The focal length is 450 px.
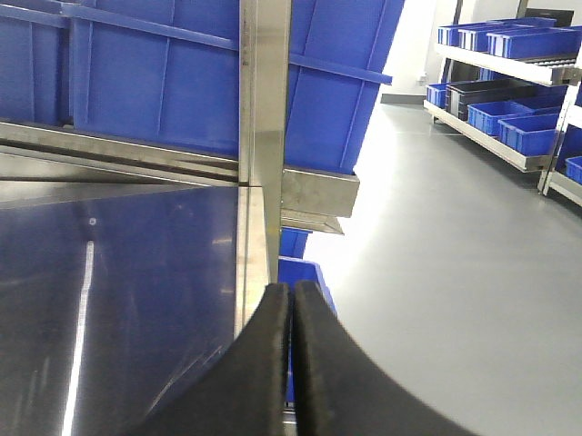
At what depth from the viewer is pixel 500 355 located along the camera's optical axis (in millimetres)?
1504

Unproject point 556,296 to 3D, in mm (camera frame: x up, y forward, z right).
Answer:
(-386, 1853, 1077)

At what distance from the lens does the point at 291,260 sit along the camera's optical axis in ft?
4.05

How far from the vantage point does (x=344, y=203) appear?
73.3 centimetres

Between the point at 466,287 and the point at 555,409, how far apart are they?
0.61 metres

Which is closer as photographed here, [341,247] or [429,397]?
[429,397]

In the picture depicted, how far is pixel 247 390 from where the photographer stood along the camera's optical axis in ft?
0.23

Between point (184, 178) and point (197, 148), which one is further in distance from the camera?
point (197, 148)

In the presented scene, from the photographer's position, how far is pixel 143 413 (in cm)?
28.2

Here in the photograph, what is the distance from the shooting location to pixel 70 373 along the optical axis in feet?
1.01

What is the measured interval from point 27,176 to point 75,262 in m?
0.26

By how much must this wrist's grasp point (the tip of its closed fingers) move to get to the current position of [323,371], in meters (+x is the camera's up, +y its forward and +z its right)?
(0.002, -0.045, 0.005)

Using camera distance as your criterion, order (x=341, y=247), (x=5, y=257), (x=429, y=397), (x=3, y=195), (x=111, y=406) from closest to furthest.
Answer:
(x=111, y=406)
(x=5, y=257)
(x=3, y=195)
(x=429, y=397)
(x=341, y=247)

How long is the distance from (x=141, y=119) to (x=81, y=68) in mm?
104

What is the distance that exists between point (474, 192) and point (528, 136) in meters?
0.49

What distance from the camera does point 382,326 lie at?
1.60 meters

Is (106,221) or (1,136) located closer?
(106,221)

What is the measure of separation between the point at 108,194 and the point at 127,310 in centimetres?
26.2

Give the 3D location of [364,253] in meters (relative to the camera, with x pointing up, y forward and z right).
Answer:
(-0.238, 2.067, 0.331)

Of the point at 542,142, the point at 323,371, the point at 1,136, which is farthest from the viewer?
the point at 542,142

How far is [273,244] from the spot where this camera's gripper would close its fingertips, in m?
0.57

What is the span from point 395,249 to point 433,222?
424 mm

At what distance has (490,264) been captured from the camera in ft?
6.74

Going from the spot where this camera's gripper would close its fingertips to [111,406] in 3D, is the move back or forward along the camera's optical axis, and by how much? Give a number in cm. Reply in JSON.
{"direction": "forward", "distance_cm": 16.5}

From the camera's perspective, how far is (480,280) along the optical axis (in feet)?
6.32

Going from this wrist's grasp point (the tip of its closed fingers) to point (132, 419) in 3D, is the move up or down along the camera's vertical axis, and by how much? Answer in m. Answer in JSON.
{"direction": "down", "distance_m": 0.103}

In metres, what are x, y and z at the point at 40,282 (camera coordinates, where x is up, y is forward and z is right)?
(-0.071, 0.404, -0.224)
